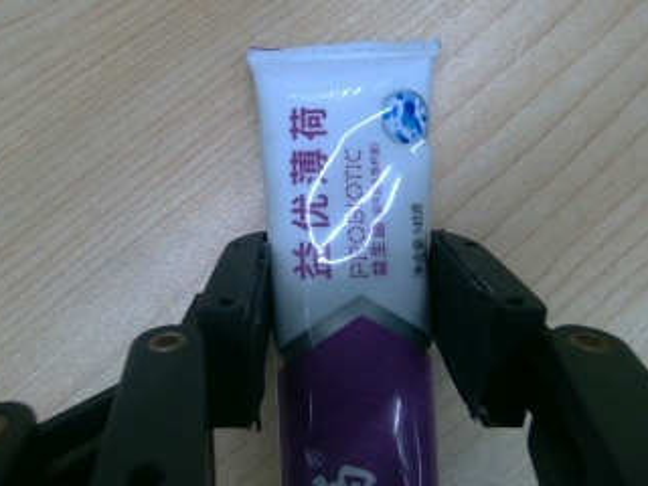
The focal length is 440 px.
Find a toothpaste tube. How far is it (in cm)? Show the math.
Pixel: (343, 94)
Endpoints: (272, 263), (424, 263)
Span in pixels = 424 − 272 = 152 px
Actual span ≈ 3.0 cm
Depth = focal length × actual span / span in pixels = 440 × 3.0 / 152 = 8.7 cm
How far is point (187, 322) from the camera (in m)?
0.078
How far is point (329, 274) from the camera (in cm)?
8.4
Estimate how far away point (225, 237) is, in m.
0.114
